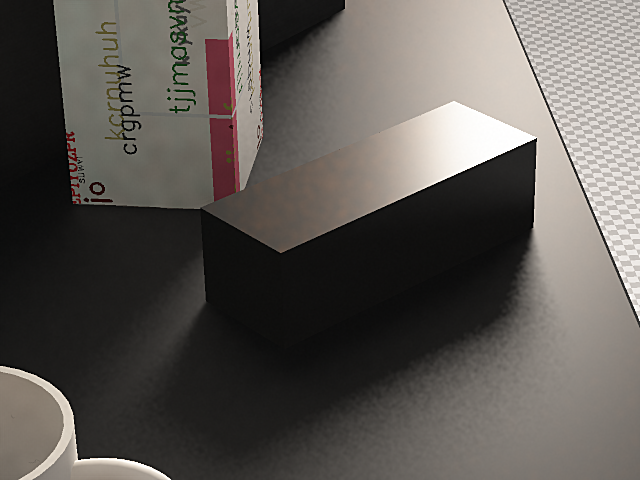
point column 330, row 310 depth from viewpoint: 0.761 m
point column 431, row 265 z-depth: 0.793 m
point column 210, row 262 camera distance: 0.771 m
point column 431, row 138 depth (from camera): 0.811 m
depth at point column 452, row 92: 0.950 m
